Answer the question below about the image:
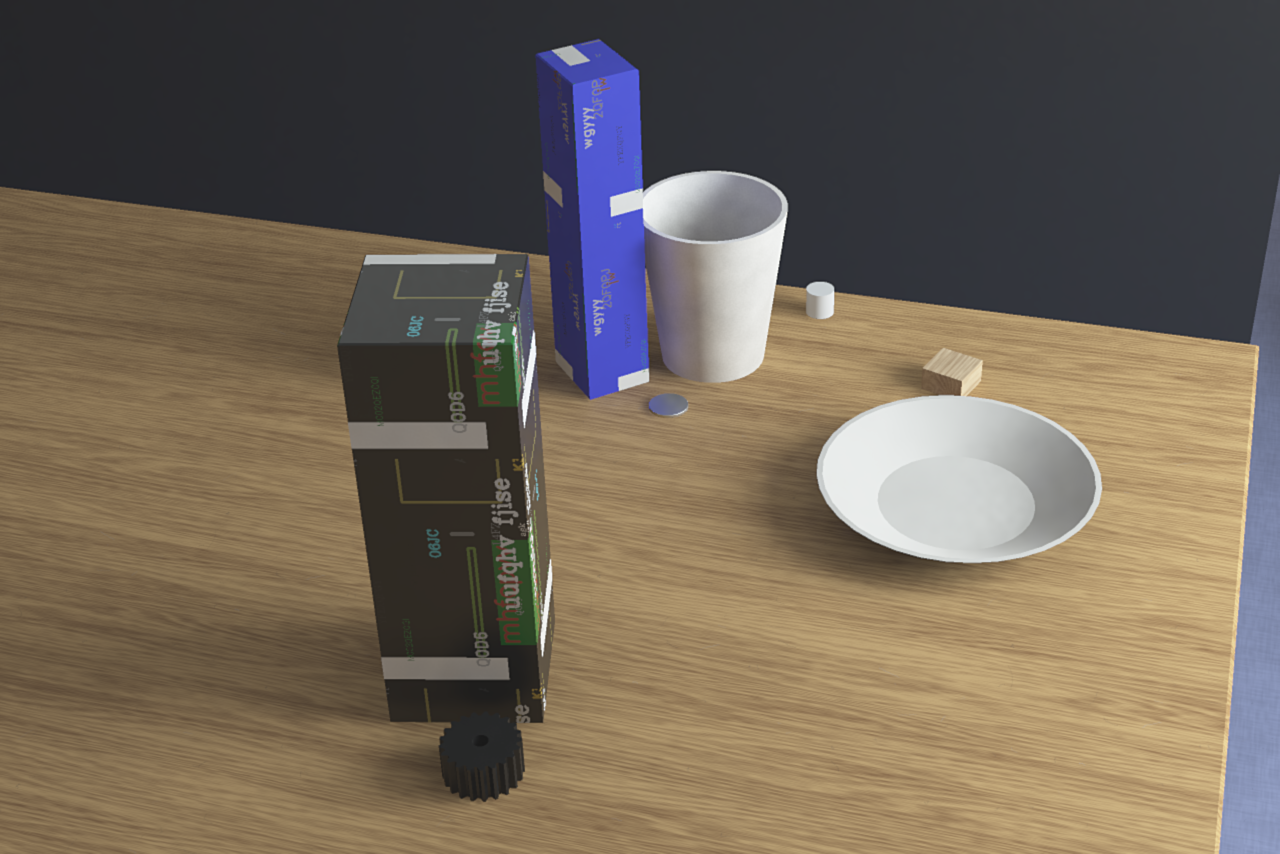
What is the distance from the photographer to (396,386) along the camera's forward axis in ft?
2.621

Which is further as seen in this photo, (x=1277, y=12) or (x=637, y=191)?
(x=1277, y=12)

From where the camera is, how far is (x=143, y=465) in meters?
1.083

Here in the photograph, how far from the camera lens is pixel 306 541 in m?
1.023

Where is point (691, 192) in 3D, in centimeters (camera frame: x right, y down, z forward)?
(3.0, -13.7, 113.8)

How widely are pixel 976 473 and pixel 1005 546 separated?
6.8cm

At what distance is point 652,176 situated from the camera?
5.304 feet

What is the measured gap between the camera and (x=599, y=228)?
1.064m

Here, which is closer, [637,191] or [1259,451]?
[637,191]

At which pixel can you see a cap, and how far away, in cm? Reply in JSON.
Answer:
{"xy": [820, 300], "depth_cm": 118.0}

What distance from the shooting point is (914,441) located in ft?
3.489

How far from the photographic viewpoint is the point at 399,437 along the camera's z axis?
0.813 meters

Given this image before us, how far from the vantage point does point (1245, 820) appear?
1.834 metres

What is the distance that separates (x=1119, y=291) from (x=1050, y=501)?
0.577 metres

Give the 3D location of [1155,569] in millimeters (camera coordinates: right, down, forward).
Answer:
(260, 72, 982)

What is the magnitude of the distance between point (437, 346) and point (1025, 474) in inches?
15.30

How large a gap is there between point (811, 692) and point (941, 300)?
74.3 centimetres

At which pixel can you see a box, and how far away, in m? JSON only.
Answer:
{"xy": [451, 482], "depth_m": 0.826}

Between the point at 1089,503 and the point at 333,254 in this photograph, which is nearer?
the point at 1089,503
